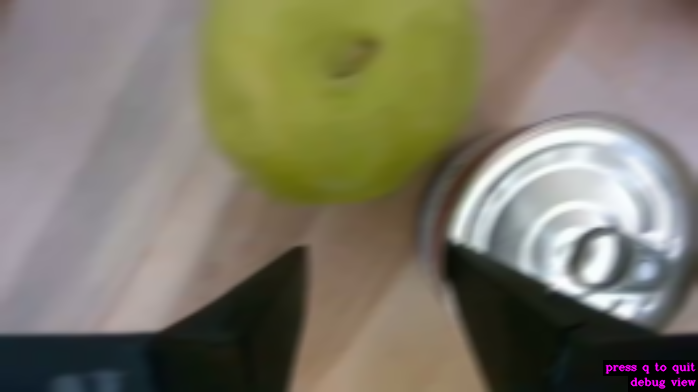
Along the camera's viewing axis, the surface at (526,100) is 138 mm out.
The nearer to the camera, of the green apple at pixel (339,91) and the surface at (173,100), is the green apple at pixel (339,91).
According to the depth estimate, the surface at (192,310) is 143 mm from the camera.
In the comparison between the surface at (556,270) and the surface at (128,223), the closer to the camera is the surface at (556,270).
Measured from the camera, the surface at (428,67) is 72 mm away.
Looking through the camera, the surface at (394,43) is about 69 mm away.
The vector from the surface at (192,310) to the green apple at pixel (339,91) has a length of 117 mm.
